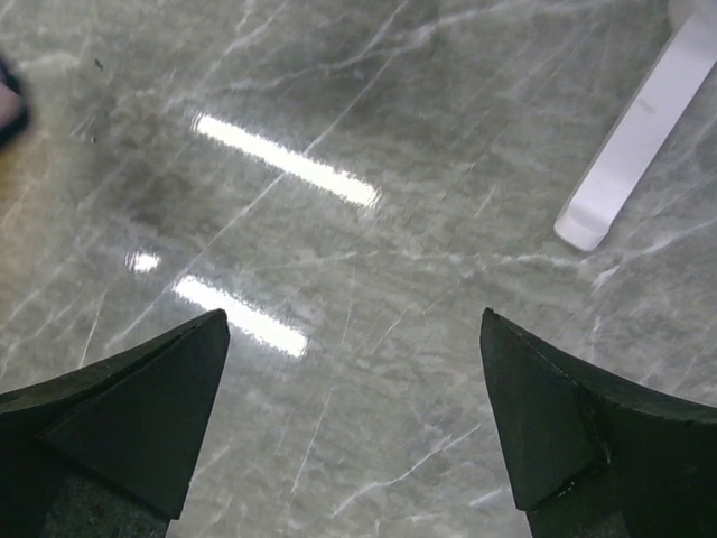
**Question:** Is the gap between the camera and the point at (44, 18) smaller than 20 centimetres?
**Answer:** No.

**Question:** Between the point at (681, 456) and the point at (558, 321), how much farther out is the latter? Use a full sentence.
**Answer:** Subtracting the depth of the point at (681, 456) from that of the point at (558, 321) gives 25.1 centimetres.

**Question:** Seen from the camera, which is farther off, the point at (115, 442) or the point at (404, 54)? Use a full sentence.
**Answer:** Given the point at (115, 442) and the point at (404, 54), the farther one from the lens is the point at (404, 54).

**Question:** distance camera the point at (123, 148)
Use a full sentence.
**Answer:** Measured from the camera, the point at (123, 148) is 36.3 centimetres away.

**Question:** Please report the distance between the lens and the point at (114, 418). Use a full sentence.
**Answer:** The distance between the camera and the point at (114, 418) comes out to 8.5 centimetres.

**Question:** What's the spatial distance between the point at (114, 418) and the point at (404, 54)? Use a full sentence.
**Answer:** A straight line from the point at (114, 418) to the point at (404, 54) would be 31.4 centimetres long.

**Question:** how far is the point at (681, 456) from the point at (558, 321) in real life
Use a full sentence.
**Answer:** As the crow flies, the point at (558, 321) to the point at (681, 456) is 26.8 centimetres.

